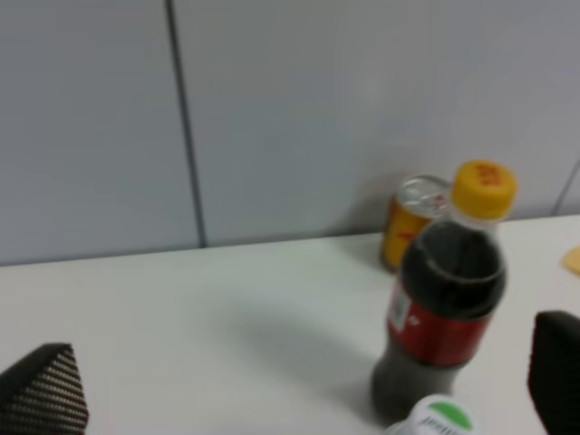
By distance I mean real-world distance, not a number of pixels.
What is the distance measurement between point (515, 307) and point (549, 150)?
7.04 inches

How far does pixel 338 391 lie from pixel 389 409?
40 millimetres

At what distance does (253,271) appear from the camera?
0.494 metres

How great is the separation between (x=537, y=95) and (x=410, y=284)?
0.985 feet

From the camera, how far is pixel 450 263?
303mm

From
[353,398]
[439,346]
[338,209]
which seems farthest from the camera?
[338,209]

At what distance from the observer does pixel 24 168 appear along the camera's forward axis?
1.387 feet

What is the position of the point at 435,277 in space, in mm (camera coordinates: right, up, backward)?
(77, -32, -304)

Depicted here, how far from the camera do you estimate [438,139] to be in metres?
0.525

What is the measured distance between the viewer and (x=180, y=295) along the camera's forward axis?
46.3cm

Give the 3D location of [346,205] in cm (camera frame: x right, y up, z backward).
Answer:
(5.2, 1.5, -55.5)

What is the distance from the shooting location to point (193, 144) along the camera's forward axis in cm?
45.2

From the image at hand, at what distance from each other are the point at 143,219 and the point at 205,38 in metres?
0.177

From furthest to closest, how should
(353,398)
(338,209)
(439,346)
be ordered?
(338,209)
(353,398)
(439,346)

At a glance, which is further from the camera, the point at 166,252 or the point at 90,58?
the point at 166,252

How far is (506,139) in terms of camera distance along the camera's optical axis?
549mm

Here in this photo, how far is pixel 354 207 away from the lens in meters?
0.560

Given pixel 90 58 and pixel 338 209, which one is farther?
pixel 338 209

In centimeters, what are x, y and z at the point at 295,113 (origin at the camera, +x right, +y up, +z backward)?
(0.1, 8.9, -45.8)

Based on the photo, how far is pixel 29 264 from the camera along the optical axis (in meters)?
0.481

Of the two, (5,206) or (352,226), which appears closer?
(5,206)

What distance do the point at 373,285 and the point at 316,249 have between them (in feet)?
0.210

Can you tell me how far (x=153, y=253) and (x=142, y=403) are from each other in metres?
0.156
